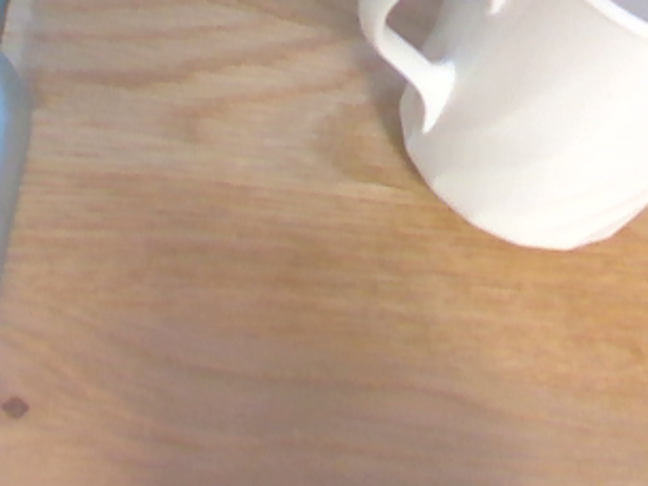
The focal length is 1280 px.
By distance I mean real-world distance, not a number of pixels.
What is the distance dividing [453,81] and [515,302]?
0.184 feet

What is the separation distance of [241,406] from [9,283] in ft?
0.179

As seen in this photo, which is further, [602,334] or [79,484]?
[602,334]

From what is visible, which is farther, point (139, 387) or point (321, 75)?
point (321, 75)

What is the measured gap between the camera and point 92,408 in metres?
0.258

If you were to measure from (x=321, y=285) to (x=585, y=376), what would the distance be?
0.066 metres

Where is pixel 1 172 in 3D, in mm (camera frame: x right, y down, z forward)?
(-70, -15, 277)

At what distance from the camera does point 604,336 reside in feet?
1.042

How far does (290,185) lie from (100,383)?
0.237 ft

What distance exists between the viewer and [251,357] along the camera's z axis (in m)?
0.278

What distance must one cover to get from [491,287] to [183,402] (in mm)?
86

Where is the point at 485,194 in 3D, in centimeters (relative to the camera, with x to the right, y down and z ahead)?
(3.8, -1.2, 30.9)

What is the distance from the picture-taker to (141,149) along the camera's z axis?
296mm

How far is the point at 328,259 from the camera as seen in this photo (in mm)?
299

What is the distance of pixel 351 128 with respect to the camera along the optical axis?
32.4 cm

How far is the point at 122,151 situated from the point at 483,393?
9.8cm

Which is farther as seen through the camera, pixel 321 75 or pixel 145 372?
pixel 321 75

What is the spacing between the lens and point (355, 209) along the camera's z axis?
1.018 feet

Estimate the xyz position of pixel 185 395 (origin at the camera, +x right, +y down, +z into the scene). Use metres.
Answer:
(-0.028, 0.031, 0.267)

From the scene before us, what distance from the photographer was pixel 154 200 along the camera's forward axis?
0.290m

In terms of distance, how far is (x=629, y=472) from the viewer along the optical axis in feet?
0.982
